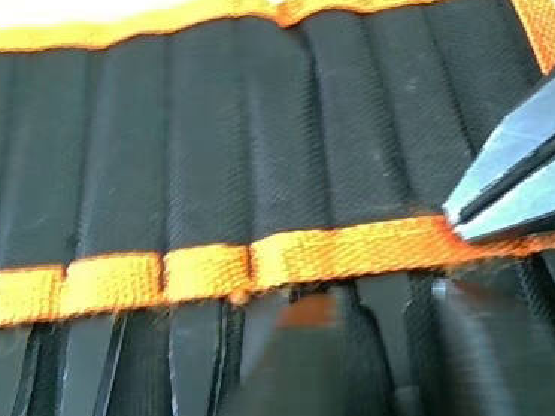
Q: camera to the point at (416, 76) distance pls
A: 12.6 cm
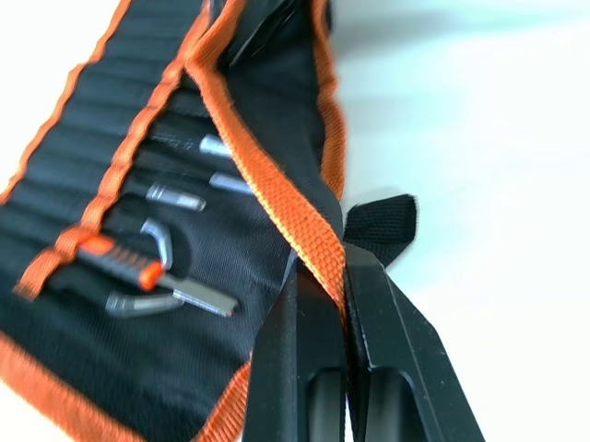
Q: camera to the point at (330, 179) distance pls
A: 13.5 cm
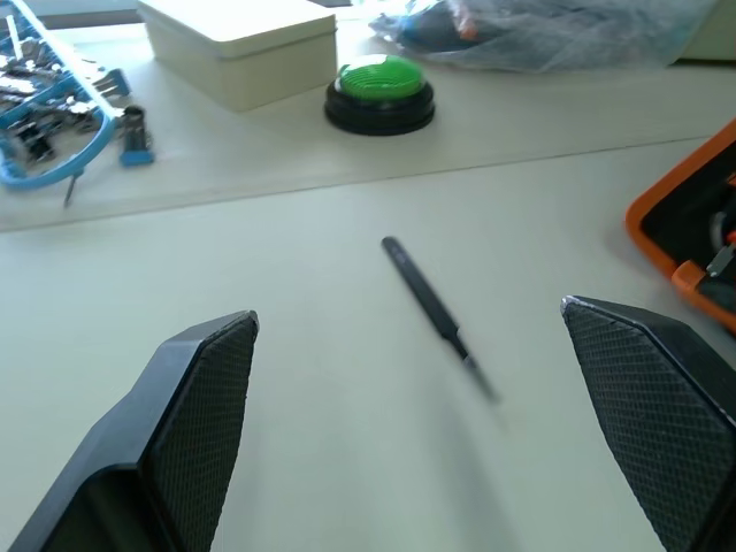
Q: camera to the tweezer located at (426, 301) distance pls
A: 21.1 cm
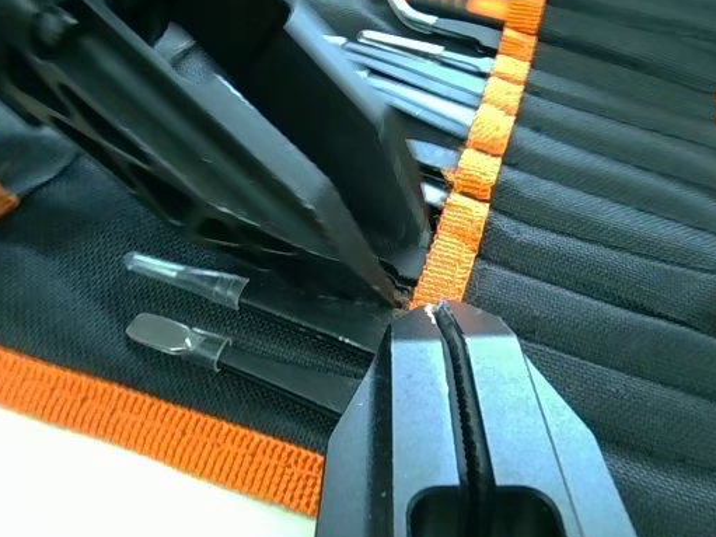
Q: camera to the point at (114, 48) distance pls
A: 8.7 cm
